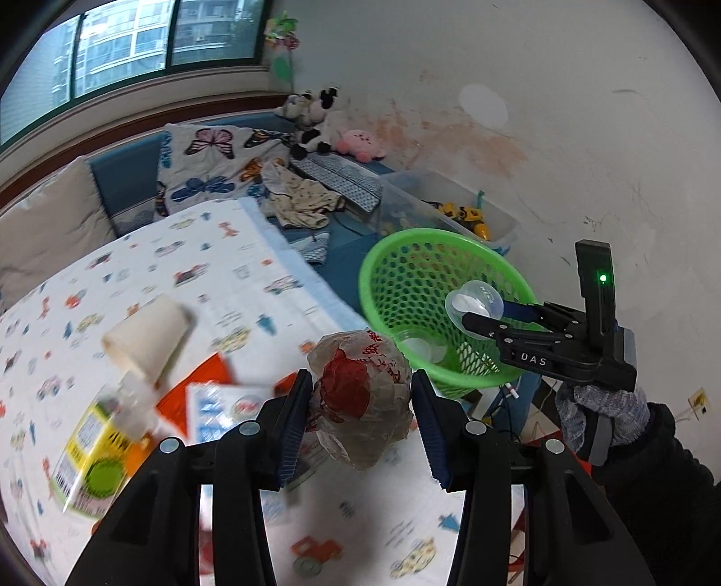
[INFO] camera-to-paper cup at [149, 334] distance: 20cm
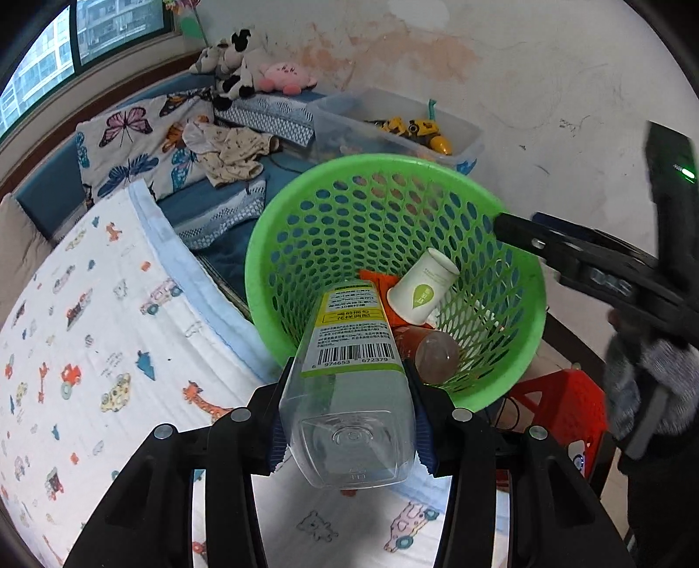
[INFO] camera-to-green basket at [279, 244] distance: 24cm
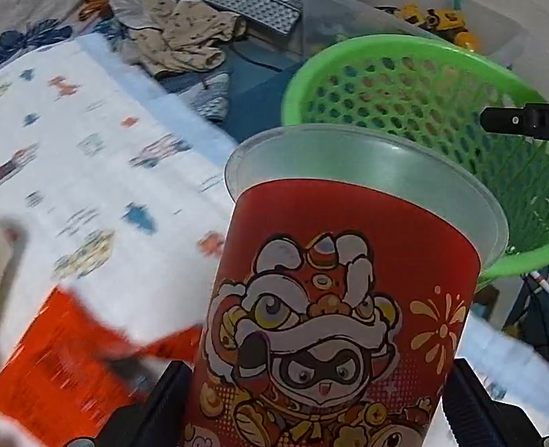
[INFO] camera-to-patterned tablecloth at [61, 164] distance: 31cm
